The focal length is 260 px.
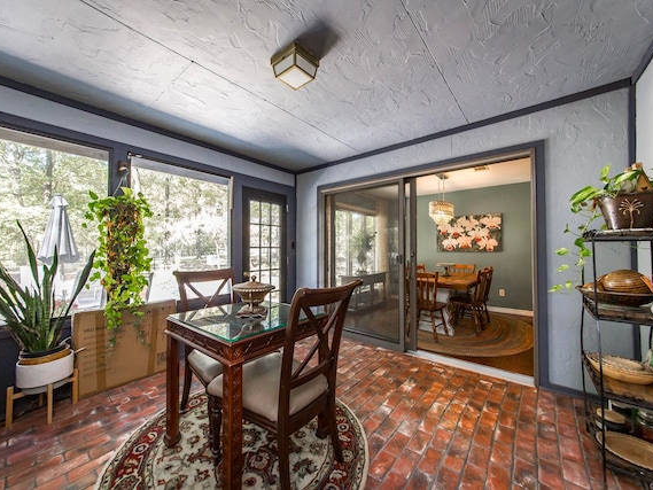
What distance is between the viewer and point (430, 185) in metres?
5.11

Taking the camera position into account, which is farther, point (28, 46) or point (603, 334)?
point (603, 334)

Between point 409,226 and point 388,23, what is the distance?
6.64ft

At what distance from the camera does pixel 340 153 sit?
3.39 metres

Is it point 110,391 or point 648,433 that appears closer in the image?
point 648,433

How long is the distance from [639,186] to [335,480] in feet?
6.97

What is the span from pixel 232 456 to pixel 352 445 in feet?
2.47

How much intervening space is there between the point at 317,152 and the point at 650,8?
103 inches

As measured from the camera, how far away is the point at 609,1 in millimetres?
1364

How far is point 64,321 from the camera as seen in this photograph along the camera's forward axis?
2028mm

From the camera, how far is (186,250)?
2.86 meters

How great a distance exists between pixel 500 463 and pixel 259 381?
1.38m

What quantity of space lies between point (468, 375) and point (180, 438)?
2371 mm

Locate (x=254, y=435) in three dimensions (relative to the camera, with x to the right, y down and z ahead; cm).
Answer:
(-46, 119, 163)

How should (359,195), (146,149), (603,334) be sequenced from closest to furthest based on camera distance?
1. (603,334)
2. (146,149)
3. (359,195)

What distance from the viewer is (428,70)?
1856 millimetres

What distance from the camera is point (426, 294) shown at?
3555mm

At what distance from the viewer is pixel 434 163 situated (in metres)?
2.86

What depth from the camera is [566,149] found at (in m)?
2.21

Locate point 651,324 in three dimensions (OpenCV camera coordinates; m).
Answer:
(1.49, 0.36, 1.26)

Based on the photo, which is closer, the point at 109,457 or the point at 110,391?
the point at 109,457

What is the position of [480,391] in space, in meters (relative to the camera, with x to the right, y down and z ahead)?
(1.25, 1.20, 2.19)

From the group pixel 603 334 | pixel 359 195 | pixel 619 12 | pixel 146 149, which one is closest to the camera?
pixel 619 12
